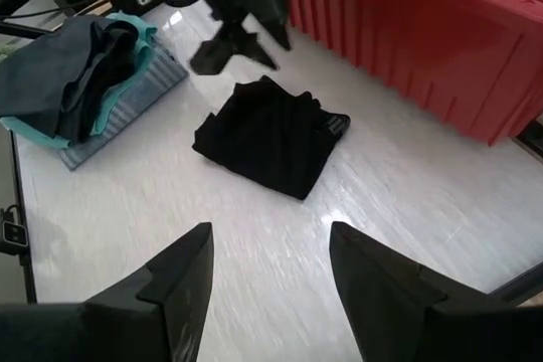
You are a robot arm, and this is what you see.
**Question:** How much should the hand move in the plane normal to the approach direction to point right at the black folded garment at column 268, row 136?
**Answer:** Move 3.3 cm to the right and 5.3 cm down.

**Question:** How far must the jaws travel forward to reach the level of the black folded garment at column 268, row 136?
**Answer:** Around 39.6 cm to go.

